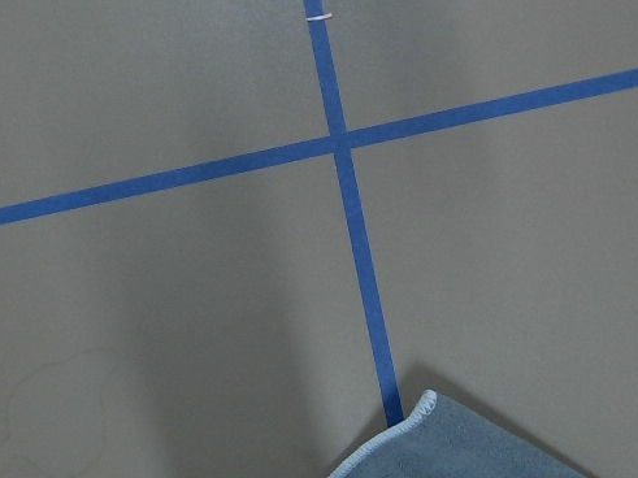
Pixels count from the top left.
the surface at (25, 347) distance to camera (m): 0.362
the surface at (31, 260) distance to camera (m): 0.362
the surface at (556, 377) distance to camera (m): 0.335
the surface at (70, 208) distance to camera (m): 0.359
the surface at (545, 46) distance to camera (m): 0.335
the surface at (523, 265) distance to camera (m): 0.336
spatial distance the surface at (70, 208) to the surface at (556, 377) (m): 0.298
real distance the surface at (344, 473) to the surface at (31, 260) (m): 0.222
